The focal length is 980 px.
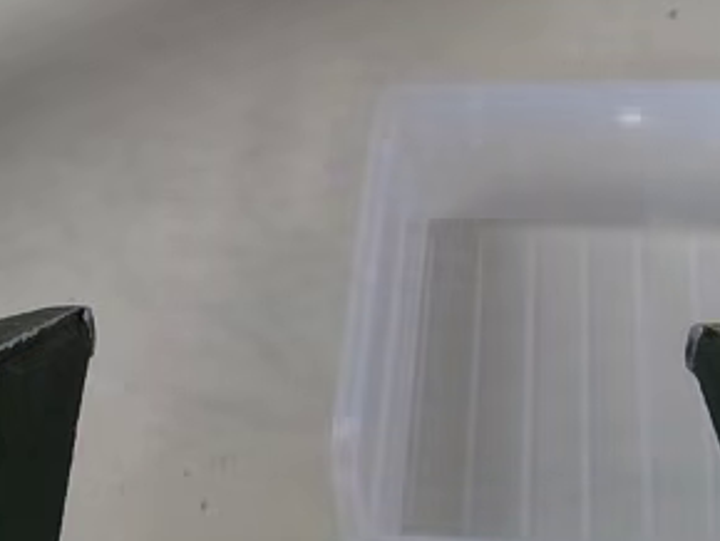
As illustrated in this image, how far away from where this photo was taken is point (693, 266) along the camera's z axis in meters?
0.253

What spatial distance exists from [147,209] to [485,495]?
4.81 inches

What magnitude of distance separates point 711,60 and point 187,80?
151 mm

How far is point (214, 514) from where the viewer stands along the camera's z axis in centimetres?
22.2

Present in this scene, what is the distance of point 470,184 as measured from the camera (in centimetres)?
26.3

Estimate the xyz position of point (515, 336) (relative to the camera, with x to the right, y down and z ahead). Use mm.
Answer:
(38, 16, 246)

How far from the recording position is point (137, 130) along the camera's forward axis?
28.9cm

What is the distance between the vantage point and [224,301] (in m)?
0.254

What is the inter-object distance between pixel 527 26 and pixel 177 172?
111 millimetres

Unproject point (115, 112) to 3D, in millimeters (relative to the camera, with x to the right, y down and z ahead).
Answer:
(-75, -48, 293)

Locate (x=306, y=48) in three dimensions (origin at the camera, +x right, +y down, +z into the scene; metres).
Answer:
(-0.017, -0.067, 0.295)

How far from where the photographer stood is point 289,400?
0.777 feet

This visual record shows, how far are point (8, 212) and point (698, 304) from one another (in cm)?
19.1

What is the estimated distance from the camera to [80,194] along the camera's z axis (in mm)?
280

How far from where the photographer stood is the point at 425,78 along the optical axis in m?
0.283

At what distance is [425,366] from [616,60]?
4.17 inches

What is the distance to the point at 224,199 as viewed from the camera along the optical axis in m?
0.272
